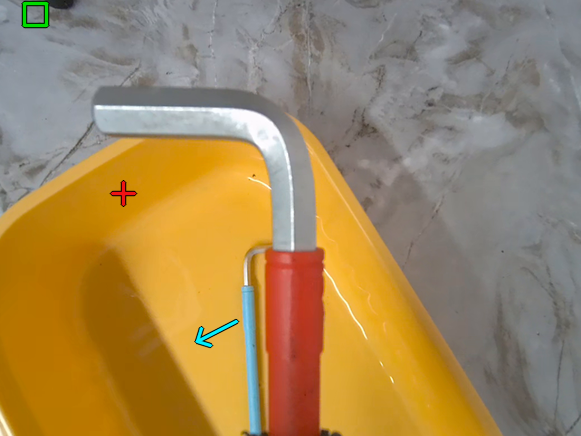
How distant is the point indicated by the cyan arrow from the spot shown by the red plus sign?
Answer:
roughly 8.4 centimeters
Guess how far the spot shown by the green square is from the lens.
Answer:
Close to 24.0 centimeters.
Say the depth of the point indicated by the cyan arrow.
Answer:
20.9 centimeters from the camera.
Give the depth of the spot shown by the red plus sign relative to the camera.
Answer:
That's 18.3 centimeters.
